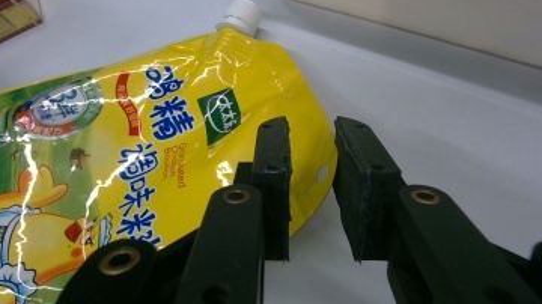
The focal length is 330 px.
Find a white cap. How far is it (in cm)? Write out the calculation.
Position in the image: (241, 18)
Edge pixels: (226, 13), (260, 20)
Size in the image = sqrt((260 - 226)^2 + (20 - 13)^2) = 35 px
Actual size: about 1.9 cm
Distance = focal length * actual size / size in the image = 330 * 1.9 / 35 = 17.9 cm
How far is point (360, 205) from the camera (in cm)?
7.7
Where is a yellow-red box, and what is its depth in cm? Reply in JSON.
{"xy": [2, 9], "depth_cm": 23.4}
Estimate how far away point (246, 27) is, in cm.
18.1
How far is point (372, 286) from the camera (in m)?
0.121
